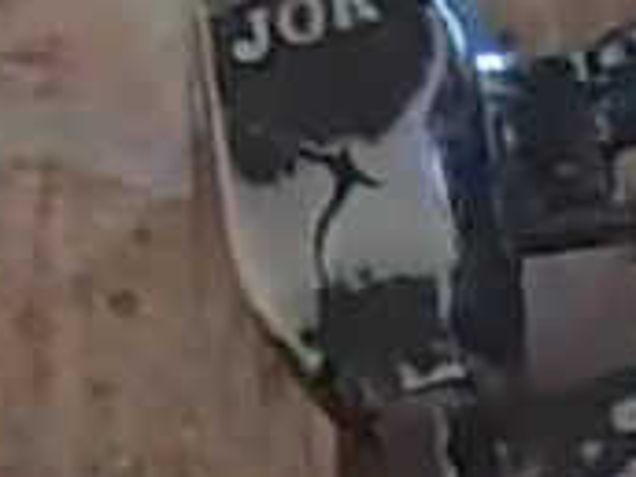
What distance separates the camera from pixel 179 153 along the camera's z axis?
649 mm

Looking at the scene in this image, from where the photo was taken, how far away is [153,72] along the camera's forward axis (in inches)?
26.35

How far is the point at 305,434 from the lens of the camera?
57.8 cm

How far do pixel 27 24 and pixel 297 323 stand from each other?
20.2 cm

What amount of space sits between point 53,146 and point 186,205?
0.046 metres

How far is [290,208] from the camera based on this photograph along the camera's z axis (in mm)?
544

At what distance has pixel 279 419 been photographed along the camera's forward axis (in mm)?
582

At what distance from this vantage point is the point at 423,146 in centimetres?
53.8

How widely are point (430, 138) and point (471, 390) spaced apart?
0.067m

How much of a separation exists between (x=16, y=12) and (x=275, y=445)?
0.193 meters

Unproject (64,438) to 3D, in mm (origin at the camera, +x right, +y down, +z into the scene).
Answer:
(-69, 55, 582)

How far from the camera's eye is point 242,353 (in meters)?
0.593

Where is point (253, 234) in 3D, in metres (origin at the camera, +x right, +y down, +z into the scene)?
(-0.016, -0.001, 0.540)

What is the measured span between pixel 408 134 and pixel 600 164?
0.181 feet

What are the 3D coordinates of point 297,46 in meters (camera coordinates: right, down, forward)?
(-0.005, -0.053, 0.571)

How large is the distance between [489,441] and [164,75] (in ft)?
0.649

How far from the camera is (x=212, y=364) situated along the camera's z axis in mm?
595

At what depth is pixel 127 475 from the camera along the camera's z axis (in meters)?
0.574
